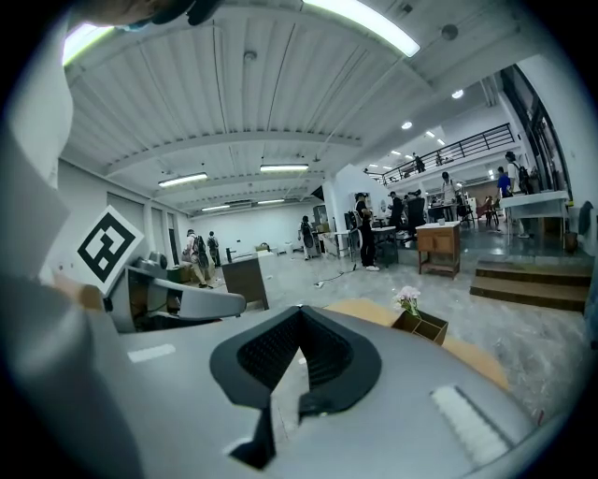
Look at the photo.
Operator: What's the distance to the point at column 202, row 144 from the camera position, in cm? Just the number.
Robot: 173
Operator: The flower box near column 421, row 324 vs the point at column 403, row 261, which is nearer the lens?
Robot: flower box near column 421, row 324
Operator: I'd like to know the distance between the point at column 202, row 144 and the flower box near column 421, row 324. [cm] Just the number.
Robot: 303
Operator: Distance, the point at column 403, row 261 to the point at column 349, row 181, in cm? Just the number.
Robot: 337
